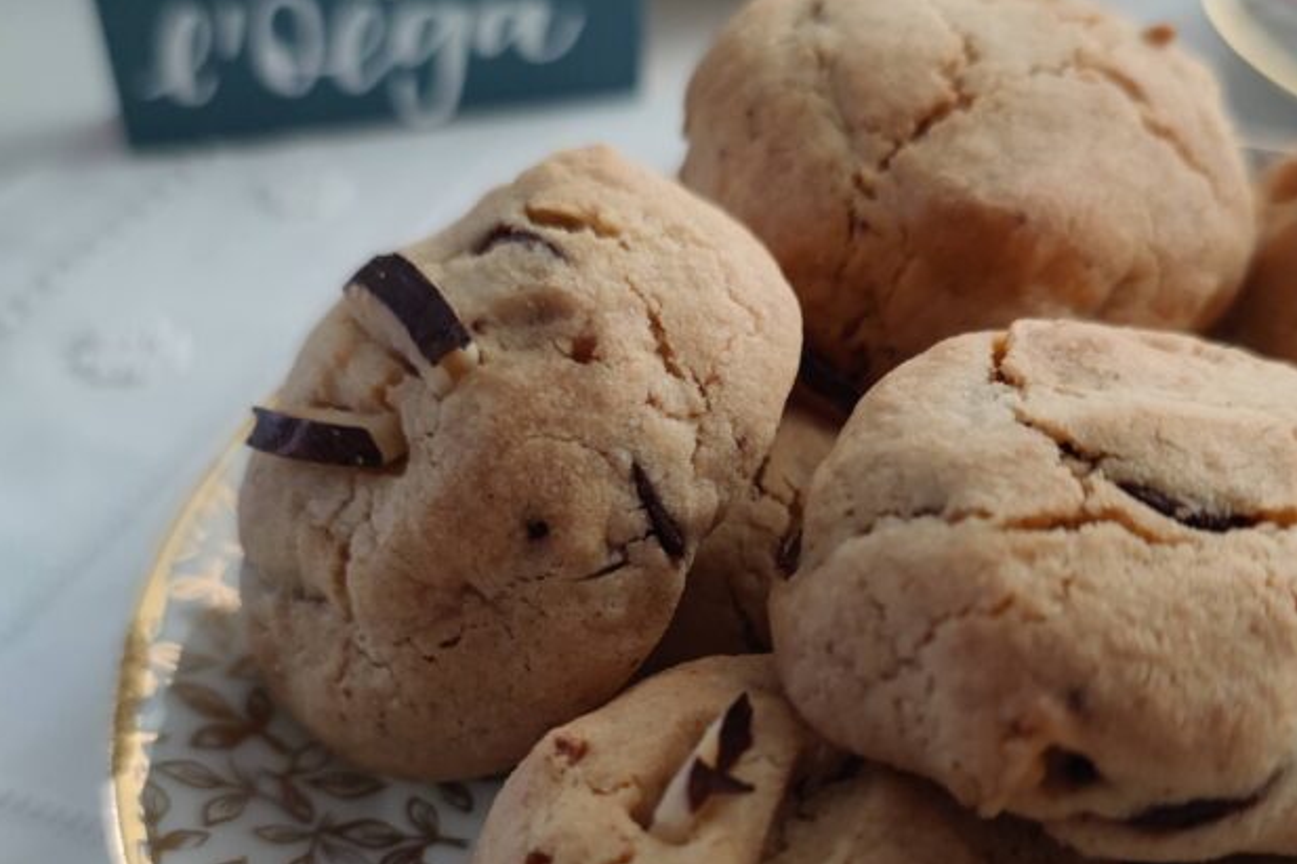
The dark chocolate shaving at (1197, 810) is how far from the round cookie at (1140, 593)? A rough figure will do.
0.02 m

